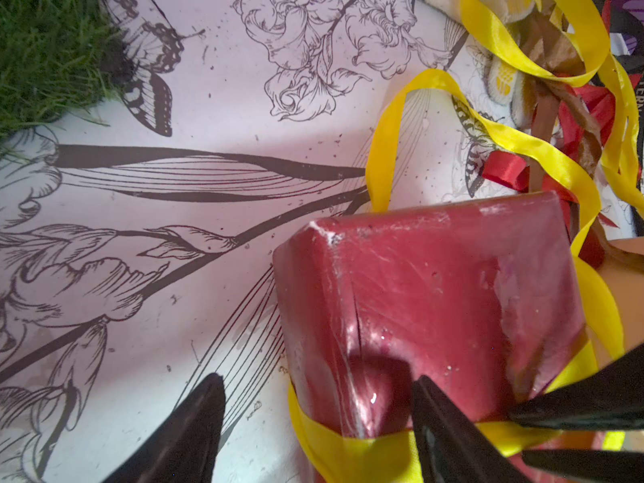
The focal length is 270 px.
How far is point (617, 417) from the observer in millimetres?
89

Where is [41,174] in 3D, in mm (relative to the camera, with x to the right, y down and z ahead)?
(-130, -29, 123)

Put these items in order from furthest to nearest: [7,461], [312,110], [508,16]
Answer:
[508,16] → [312,110] → [7,461]

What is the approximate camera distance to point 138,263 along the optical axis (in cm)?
13.4

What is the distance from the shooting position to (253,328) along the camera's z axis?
0.491ft

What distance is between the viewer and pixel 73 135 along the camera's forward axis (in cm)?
13.0

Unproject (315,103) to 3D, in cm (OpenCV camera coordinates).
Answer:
(-0.4, -8.7, 18.2)

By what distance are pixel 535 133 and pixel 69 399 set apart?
0.366 m

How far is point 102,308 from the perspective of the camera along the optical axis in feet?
0.414

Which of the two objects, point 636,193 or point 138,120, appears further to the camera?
point 636,193

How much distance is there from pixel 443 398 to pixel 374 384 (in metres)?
0.020

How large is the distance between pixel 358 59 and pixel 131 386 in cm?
23.4

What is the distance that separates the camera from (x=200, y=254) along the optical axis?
0.144m

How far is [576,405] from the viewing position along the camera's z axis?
9.5cm

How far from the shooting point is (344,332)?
8.6cm

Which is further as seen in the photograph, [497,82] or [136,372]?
[497,82]

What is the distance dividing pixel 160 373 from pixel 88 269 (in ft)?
0.188
